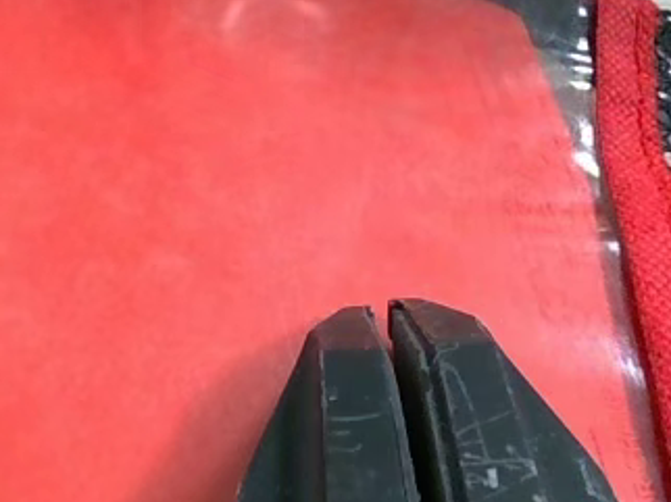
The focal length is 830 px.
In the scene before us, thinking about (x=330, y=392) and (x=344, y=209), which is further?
(x=344, y=209)

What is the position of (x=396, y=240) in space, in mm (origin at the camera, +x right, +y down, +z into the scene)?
(9, -2, 119)

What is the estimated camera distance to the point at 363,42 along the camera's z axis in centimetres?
14.0

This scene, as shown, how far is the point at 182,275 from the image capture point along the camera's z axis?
0.364 feet

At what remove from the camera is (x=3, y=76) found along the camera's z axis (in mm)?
123

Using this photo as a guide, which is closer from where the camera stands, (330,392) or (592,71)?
(330,392)

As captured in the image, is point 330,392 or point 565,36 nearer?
point 330,392

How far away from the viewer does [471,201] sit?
12.5 centimetres

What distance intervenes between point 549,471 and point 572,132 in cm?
8.0

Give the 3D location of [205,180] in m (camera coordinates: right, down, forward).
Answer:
(-0.019, -0.010, 0.120)

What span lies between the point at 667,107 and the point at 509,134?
1.17 inches

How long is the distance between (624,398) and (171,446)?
0.190ft

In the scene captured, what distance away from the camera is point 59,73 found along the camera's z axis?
4.93 inches

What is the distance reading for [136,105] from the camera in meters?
0.125

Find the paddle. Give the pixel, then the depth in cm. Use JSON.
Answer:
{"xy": [57, 296], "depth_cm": 10.6}

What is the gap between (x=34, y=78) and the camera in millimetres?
124

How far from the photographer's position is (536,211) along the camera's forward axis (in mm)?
125

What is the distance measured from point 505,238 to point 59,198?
0.211 ft
